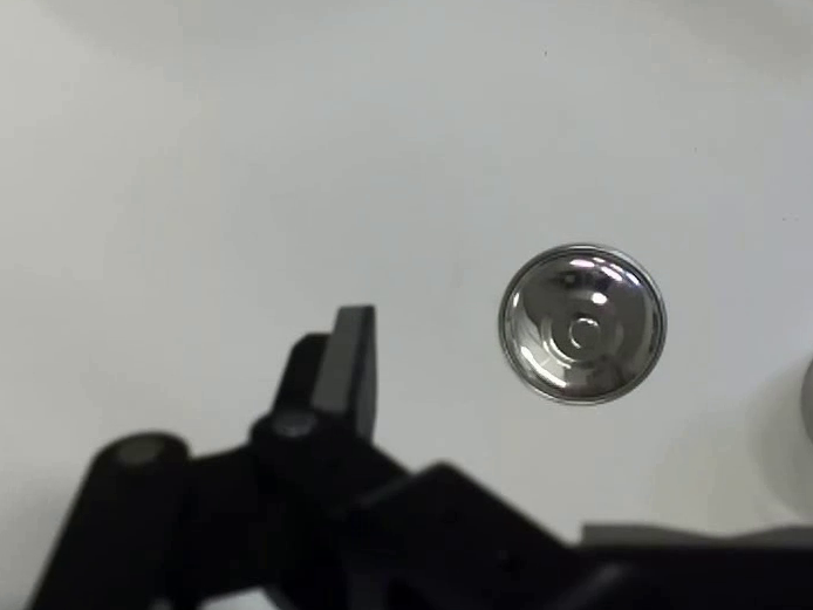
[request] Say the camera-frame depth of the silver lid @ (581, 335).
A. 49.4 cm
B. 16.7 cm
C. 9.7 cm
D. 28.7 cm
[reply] A
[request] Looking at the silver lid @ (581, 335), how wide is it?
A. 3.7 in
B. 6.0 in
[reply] A
